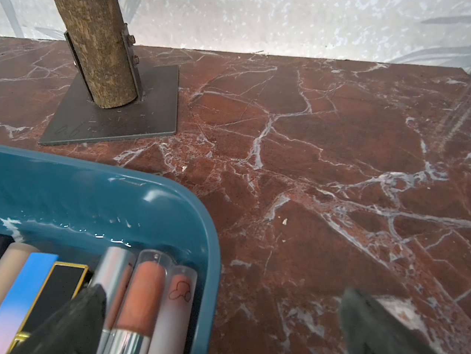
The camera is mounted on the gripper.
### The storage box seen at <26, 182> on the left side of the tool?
Yes

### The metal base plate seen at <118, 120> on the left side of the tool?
Yes

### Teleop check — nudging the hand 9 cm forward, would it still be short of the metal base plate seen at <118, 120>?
Yes

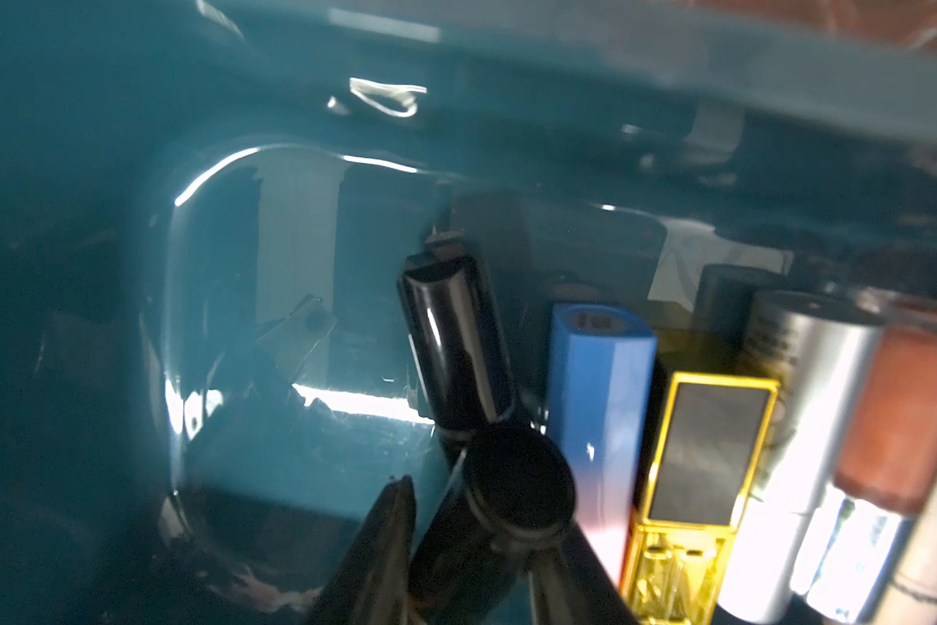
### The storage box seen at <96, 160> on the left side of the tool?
Yes

